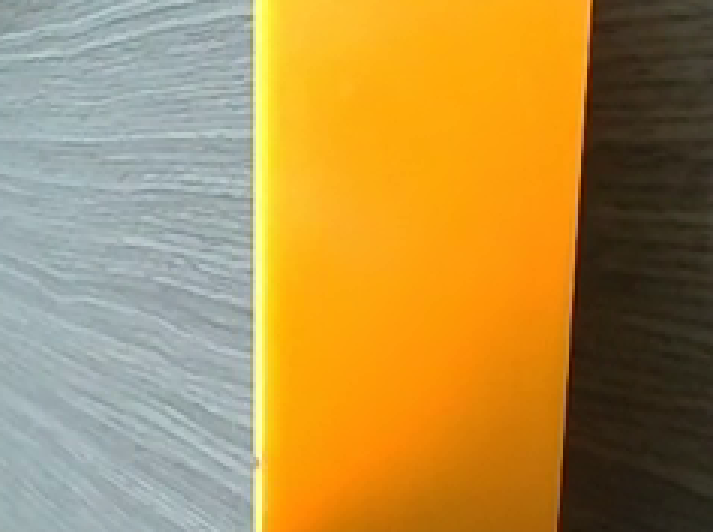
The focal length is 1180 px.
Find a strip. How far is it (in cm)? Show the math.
Pixel: (419, 320)
Endpoints: (254, 518), (558, 524)
Apparent size = sqrt((558 - 254)**2 + (524 - 518)**2) = 304 px
True size ~ 3.0 cm
Depth = focal length * true size / apparent size = 1180 * 3.0 / 304 = 11.6 cm
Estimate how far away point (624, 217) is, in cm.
14.4
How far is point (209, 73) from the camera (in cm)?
24.1
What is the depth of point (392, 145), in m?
0.107
